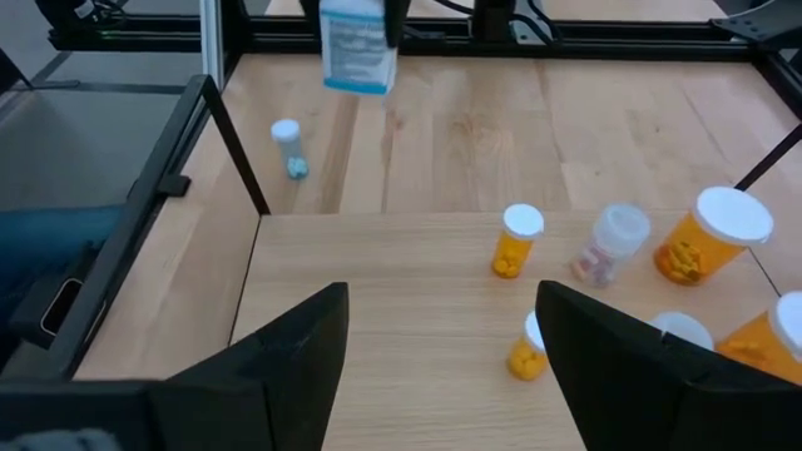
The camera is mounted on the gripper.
With the camera held level facing north, which way from centre lies the white cap near <731, 213>, east or west? east
In the camera's image, would moving the white bottle near <360, 58> straight to the right head it toward the orange bottle near <524, 224>? yes
If I crop a thin strip at a time from the left side, which of the white bottle near <360, 58> or the orange bottle near <524, 224> stays in the picture longer? the orange bottle
Assuming x increases rightward, does the white cap near <731, 213> have a larger x-coordinate than the image's centre pixel? yes
